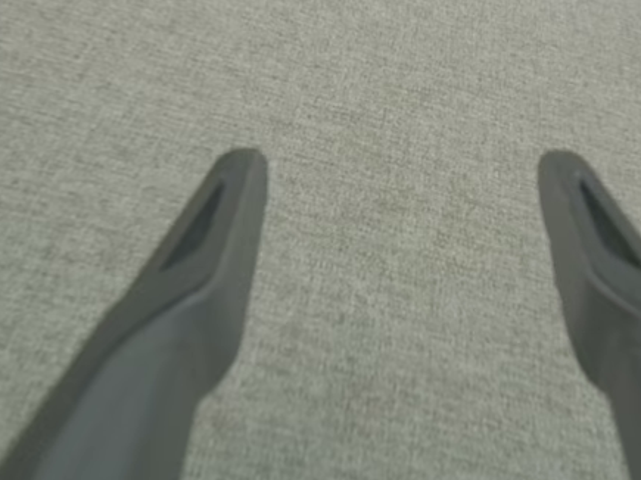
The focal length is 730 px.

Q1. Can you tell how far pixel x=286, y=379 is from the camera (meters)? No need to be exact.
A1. 0.16m.

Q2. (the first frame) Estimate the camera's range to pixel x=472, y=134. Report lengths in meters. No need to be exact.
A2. 0.21m.

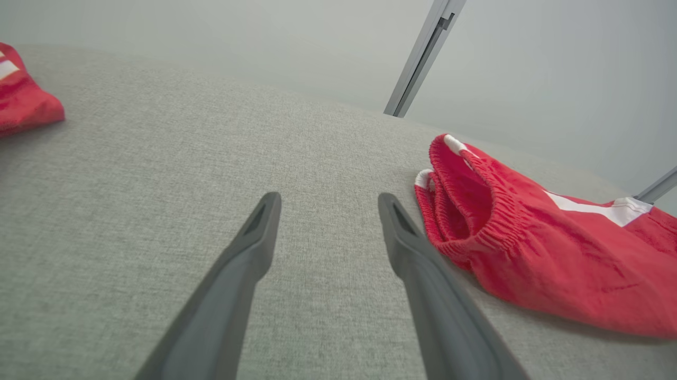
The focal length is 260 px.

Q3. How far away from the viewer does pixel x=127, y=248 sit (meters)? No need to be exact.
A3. 0.14m.

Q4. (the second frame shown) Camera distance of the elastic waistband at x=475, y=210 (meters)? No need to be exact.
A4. 0.19m.

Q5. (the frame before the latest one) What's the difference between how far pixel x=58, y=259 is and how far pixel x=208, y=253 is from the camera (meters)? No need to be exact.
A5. 0.08m.

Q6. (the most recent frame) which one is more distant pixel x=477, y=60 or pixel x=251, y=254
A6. Pixel x=477, y=60.

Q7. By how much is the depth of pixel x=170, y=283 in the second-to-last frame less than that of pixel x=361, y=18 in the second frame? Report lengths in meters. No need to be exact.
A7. 0.47m.

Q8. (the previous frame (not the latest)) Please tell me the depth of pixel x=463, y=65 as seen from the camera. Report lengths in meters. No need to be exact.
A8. 0.22m.

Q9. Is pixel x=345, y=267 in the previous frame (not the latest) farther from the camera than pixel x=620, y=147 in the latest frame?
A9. No.

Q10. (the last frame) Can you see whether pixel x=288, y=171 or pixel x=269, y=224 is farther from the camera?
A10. Pixel x=288, y=171.

